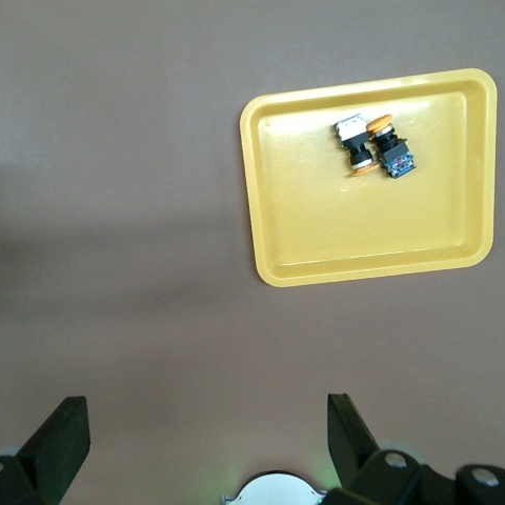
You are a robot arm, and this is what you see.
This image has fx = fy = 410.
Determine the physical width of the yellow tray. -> My estimate is 0.329 meters.
